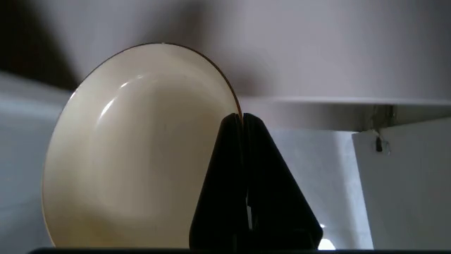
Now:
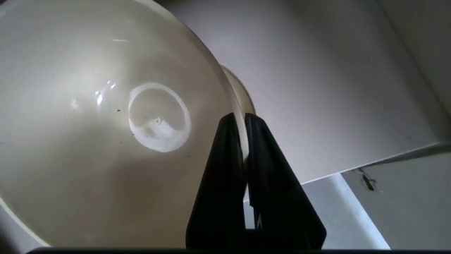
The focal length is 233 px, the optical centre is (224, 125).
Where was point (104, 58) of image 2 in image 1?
out of view
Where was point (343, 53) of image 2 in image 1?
out of view
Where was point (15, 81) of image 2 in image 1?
out of view
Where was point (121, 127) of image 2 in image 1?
out of view
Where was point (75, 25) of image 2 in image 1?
out of view
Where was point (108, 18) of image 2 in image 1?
out of view
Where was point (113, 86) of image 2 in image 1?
out of view
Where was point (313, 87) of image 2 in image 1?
[396, 14]
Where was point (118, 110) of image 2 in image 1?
out of view
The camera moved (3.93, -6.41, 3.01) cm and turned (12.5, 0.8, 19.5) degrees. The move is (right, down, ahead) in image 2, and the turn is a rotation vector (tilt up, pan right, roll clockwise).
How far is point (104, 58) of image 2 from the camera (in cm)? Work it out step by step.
Same point in image 1: out of view, so can't triangulate
Depth: about 15.8 cm
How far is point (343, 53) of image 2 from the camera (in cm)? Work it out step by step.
Same point in image 1: out of view, so can't triangulate
Depth: about 19.5 cm
